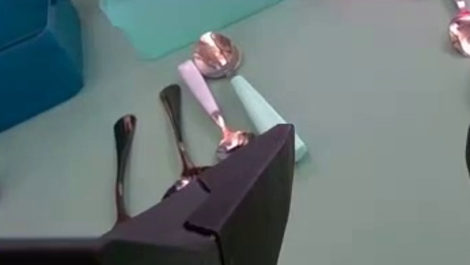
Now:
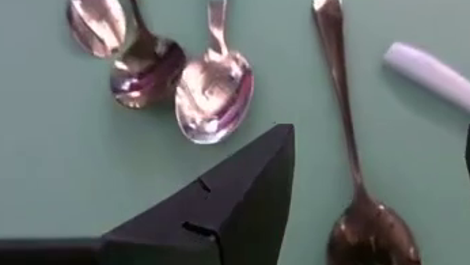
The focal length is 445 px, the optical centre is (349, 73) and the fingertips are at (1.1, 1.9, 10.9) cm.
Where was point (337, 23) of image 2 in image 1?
out of view
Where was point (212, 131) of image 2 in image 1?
out of view
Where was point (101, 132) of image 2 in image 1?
[463, 98]
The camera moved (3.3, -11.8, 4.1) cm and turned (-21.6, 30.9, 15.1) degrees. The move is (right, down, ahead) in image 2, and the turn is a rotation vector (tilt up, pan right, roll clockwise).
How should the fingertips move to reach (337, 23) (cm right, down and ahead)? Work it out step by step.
In image 1: out of view, so can't triangulate
Estimated depth ≈ 24.5 cm
Right of the camera = (x - centre x) × depth / focal length = (337 - 349) × 24.5 / 445 = -0.7 cm
Down from the camera = (y - centre y) × depth / focal length = (23 - 73) × 24.5 / 445 = -2.8 cm
From the fingertips = (right, down, depth) - fingertips = (-0.7, -2.8, 24.5) - (1.1, 1.9, 10.9) = (-1.8, -4.7, 13.6) cm
Between the fingers? no
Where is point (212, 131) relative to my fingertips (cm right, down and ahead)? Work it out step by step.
In image 1: out of view, so can't triangulate
Estimated depth ≈ 20.4 cm
Right of the camera = (x - centre x) × depth / focal length = (212 - 349) × 20.4 / 445 = -6.3 cm
Down from the camera = (y - centre y) × depth / focal length = (131 - 73) × 20.4 / 445 = 2.7 cm
From the fingertips = (right, down, depth) - fingertips = (-6.3, 2.7, 20.4) - (1.1, 1.9, 10.9) = (-7.4, 0.8, 9.5) cm
Between the fingers? no
